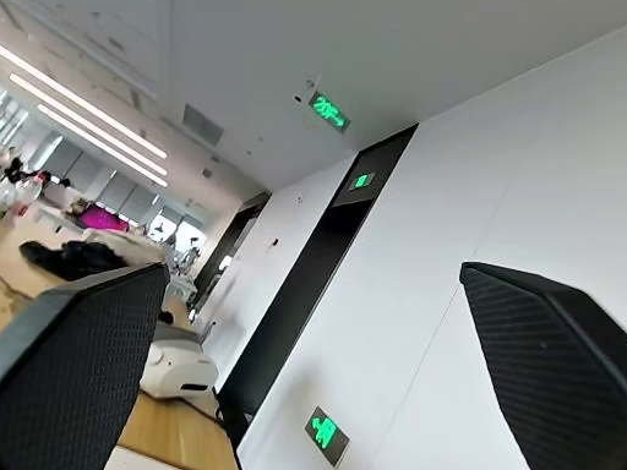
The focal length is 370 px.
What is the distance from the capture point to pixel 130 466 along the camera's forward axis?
393 mm

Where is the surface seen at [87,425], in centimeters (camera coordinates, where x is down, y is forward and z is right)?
(3.5, 6.8, -4.2)

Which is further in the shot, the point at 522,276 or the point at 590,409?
the point at 522,276

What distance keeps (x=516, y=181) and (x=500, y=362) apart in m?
1.546

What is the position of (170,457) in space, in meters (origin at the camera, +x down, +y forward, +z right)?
(0.280, 0.460, -0.179)

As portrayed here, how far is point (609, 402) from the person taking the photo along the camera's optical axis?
0.053 m

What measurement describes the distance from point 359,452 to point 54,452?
1422mm

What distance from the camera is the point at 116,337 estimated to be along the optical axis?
7.8 cm

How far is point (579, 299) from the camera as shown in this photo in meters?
0.066

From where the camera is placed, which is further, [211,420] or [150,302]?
[211,420]

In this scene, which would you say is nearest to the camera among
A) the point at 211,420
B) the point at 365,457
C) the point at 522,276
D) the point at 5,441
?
the point at 5,441

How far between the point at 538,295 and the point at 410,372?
4.433ft

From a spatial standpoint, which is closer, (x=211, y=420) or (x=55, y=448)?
(x=55, y=448)

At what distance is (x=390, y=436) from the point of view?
120.6 centimetres

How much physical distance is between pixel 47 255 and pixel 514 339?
1.321 m

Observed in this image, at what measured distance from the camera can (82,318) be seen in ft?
0.222

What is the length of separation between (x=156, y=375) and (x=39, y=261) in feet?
2.370

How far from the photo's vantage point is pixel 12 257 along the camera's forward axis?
3.118 feet

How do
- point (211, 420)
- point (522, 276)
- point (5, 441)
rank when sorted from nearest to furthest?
point (5, 441) → point (522, 276) → point (211, 420)

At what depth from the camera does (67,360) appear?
0.211ft

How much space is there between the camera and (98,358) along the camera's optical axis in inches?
2.83

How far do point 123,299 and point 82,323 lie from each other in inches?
0.51

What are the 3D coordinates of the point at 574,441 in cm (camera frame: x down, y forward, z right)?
(3.4, 5.9, 4.3)
